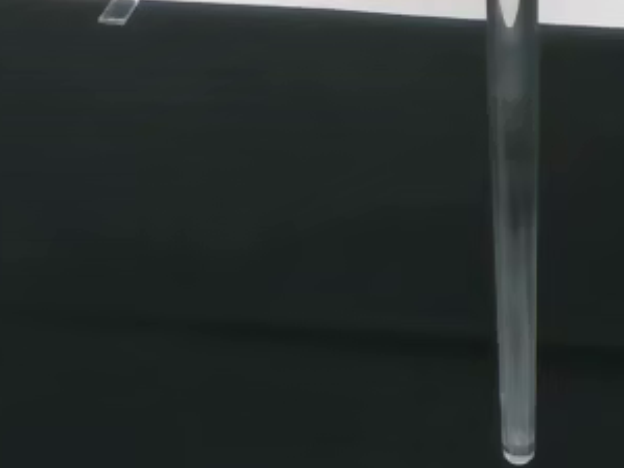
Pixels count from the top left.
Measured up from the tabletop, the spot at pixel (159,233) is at 0.0 cm.
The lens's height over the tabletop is 37.4 cm.
